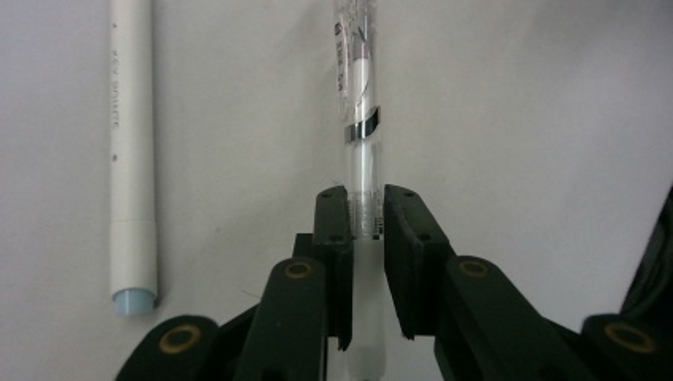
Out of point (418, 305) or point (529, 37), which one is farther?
point (529, 37)

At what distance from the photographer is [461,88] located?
0.484 feet

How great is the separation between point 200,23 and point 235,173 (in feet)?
0.209

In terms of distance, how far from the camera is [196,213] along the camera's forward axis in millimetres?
121

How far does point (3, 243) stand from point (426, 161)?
0.149 m

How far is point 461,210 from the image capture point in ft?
0.446

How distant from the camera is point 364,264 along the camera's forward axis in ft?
0.302

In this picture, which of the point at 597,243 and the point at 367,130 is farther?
the point at 597,243

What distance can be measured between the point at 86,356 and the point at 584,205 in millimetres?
193

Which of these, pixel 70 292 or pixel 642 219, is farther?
pixel 642 219

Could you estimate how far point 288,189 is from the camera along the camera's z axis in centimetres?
12.8

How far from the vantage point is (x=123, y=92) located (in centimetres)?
11.5

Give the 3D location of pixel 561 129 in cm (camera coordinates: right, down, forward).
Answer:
(9.9, -2.7, 15.1)

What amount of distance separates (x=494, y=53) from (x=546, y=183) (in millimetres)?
62

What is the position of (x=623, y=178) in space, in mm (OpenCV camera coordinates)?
(126, -5, 150)

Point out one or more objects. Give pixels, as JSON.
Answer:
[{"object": "clear pen", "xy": [361, 150]}]

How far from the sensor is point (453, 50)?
0.495ft

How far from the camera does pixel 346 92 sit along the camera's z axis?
0.098 meters
